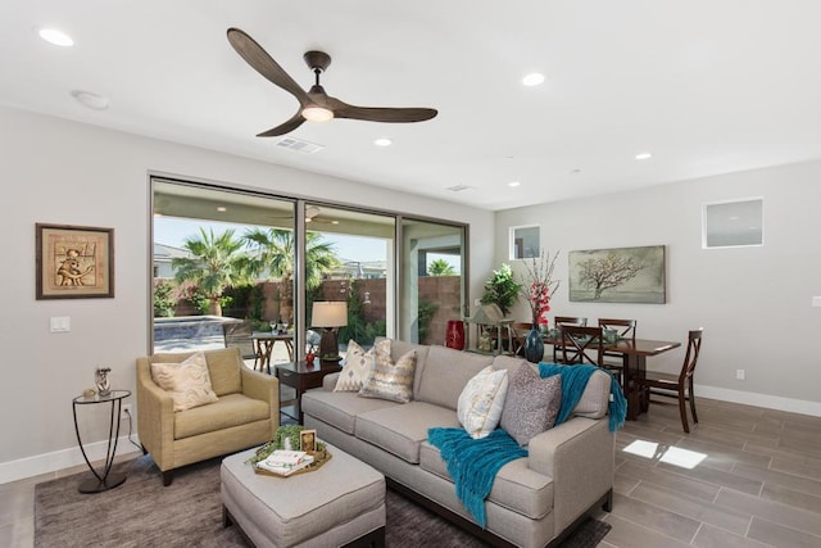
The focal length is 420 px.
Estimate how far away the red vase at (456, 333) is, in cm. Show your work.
Edge pixels: (456, 319), (454, 349)
True span ≈ 28.8 cm
Span in the image = sqrt((456 - 454)^2 + (349 - 319)^2) = 30 px
Depth = focal length * true span / span in the image = 420 * 28.8 / 30 = 403.2 cm
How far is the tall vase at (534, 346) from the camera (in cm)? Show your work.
Edge pixels: (534, 323), (534, 363)
True span ≈ 32.8 cm
Span in the image = 363 - 323 = 40 px
Depth = focal length * true span / span in the image = 420 * 32.8 / 40 = 344.4 cm
